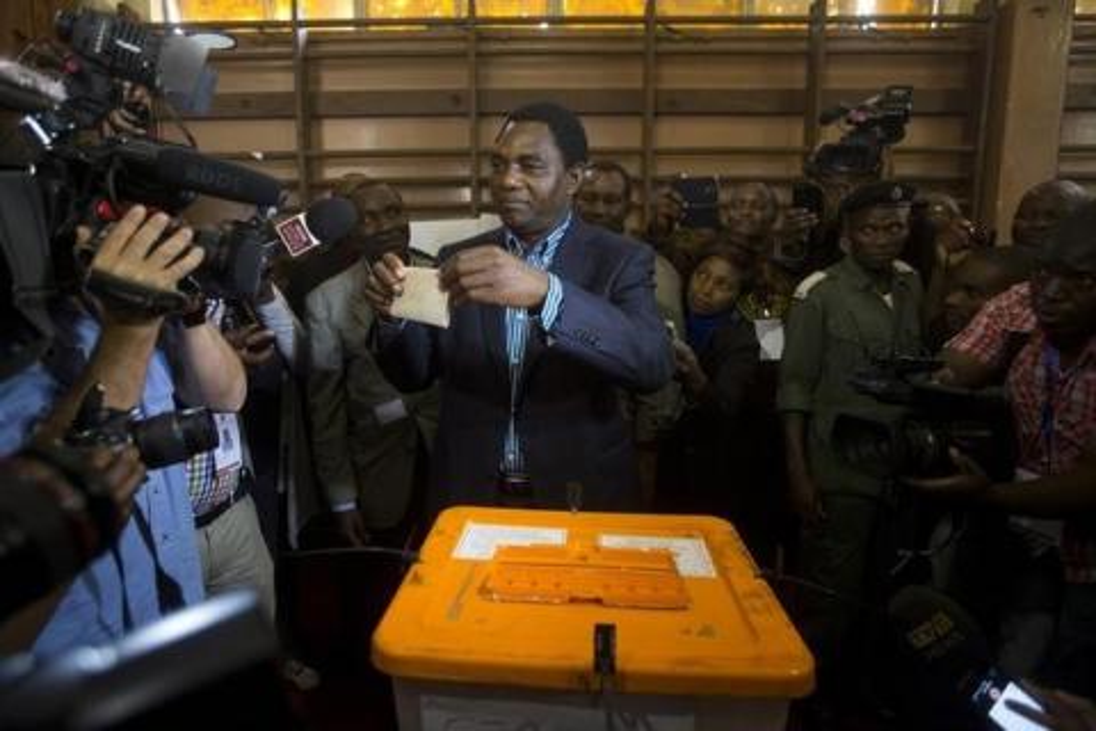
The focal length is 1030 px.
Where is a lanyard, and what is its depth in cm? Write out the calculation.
Location: (1051, 398)
Opposite edges: (1046, 471), (1056, 348)
Apparent span = sqrt((1056 - 1046)^2 + (471 - 348)^2) = 123 px
Real span: about 22.8 cm
Depth = focal length * real span / apparent span = 1030 * 22.8 / 123 = 190.9 cm
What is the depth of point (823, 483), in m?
2.79
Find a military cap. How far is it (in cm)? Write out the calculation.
Location: (877, 197)
Opposite edges: (841, 204), (914, 190)
Apparent span = sqrt((914 - 841)^2 + (204 - 190)^2) = 74 px
Real span: about 20.1 cm
Depth = focal length * real span / apparent span = 1030 * 20.1 / 74 = 279.8 cm
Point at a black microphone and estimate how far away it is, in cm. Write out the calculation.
Location: (199, 172)
Opposite edges: (117, 147), (279, 197)
Apparent span = sqrt((279 - 117)^2 + (197 - 147)^2) = 170 px
Real span: about 23.5 cm
Depth = focal length * real span / apparent span = 1030 * 23.5 / 170 = 142.4 cm
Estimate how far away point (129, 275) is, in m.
1.36
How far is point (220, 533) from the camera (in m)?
2.08
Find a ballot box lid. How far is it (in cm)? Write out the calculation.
Location: (578, 590)
Opposite edges: (400, 595), (788, 622)
Apparent span = sqrt((788 - 400)^2 + (622 - 595)^2) = 389 px
Real span: about 48.9 cm
Depth = focal length * real span / apparent span = 1030 * 48.9 / 389 = 129.5 cm
